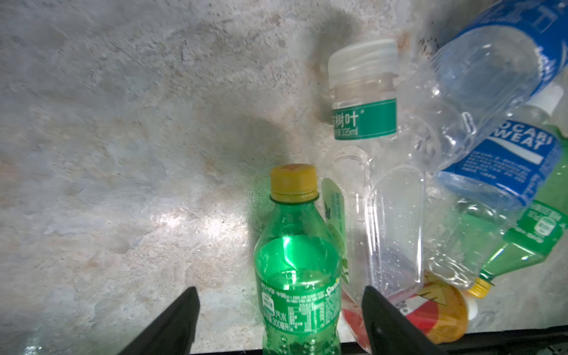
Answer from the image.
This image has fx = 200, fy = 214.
To grasp the green label at (369, 120), the gripper must open about 1.8 centimetres.
The camera is separated from the green label at (369, 120) by 11.6 centimetres.
